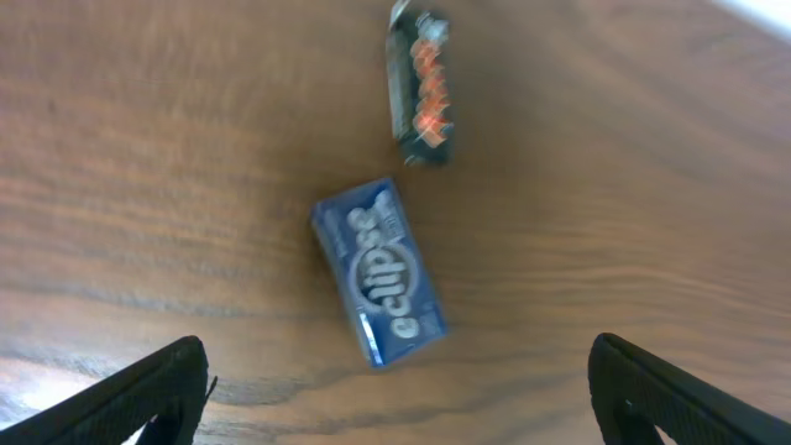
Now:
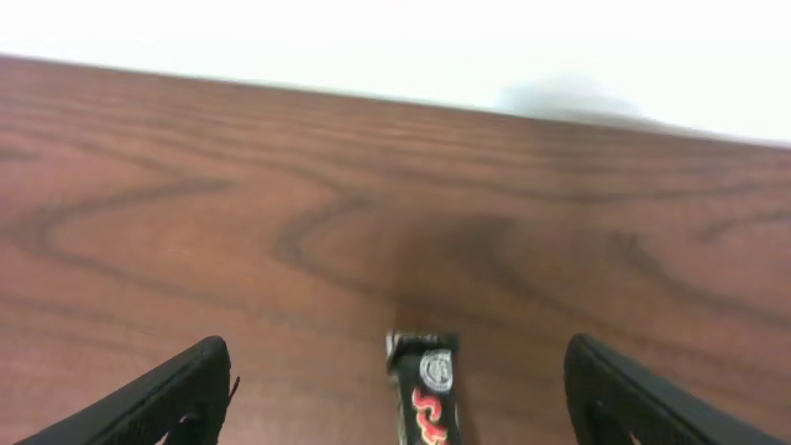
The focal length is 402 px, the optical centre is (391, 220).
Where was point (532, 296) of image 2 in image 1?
[498, 21]
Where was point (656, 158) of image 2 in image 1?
out of view
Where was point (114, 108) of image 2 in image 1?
out of view
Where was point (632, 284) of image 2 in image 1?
[564, 33]
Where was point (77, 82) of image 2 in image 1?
out of view
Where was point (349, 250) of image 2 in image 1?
out of view
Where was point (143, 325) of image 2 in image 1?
out of view
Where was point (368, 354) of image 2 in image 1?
[372, 29]
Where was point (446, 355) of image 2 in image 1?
[442, 26]
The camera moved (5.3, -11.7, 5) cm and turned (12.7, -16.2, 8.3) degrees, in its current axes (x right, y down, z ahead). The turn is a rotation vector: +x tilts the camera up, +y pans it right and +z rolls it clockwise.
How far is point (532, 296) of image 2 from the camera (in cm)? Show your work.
Same point in image 1: (498, 21)
Lens distortion: small
With the camera's turn undone = (498, 21) rotated by (-12.7, 16.2, -8.3) degrees = (591, 86)
Disparity in y = 86 − 296 = -210 px
Pixels from centre = 86 − 220 = -134 px
Depth = (focal length × move down − pixels from centre × move ahead) / disparity = (402 × (-11.7) − (-134) × 5) / (-210) = (-4703.4 − (-670)) / (-210) = -4033.4 / (-210) = 19.2 cm
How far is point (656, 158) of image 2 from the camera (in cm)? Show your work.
Same point in image 1: out of view, so can't triangulate
Estimated depth ≈ 21.6 cm
